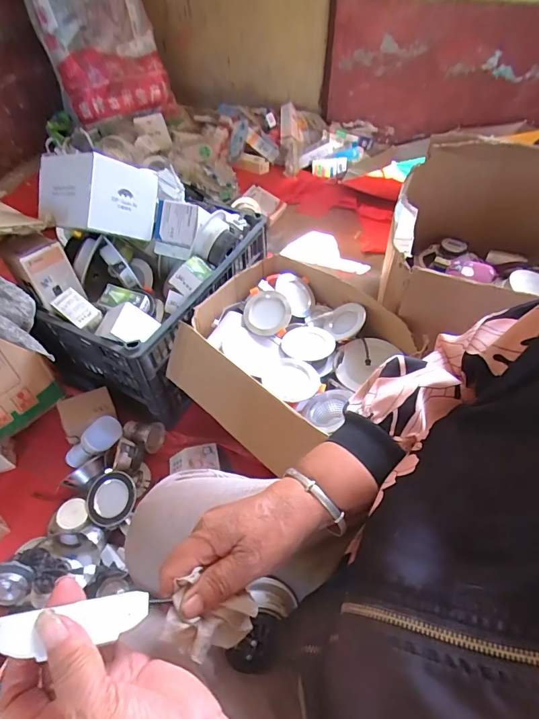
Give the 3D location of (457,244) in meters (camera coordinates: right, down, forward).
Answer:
(0.505, -0.308, 1.101)

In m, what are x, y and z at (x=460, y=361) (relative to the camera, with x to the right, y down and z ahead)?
(0.157, 0.002, 0.339)

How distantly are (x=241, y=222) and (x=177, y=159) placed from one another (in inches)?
27.68

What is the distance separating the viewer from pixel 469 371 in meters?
0.32

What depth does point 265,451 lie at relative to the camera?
2.221 feet

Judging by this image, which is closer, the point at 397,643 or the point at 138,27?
the point at 397,643

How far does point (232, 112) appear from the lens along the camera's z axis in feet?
6.63

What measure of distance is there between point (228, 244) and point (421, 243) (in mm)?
542

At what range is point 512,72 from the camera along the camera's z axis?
1.37 metres

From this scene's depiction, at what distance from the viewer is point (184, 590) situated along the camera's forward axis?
0.896 ft

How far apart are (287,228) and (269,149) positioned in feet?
1.88

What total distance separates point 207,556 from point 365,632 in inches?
4.67

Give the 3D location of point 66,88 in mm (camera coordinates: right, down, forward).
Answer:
(-863, -1155, 1746)

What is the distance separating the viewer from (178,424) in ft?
3.05

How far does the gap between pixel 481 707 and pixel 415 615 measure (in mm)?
41

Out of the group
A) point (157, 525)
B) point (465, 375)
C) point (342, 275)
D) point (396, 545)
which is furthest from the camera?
point (342, 275)

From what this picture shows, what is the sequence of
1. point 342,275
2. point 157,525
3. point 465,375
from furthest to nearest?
point 342,275 → point 157,525 → point 465,375

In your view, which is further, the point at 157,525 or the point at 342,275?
the point at 342,275

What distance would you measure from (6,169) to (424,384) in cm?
214.5

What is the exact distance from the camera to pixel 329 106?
7.323 ft

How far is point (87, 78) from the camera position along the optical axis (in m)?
1.68

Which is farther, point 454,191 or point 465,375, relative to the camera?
point 454,191

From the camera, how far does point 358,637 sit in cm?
21.1
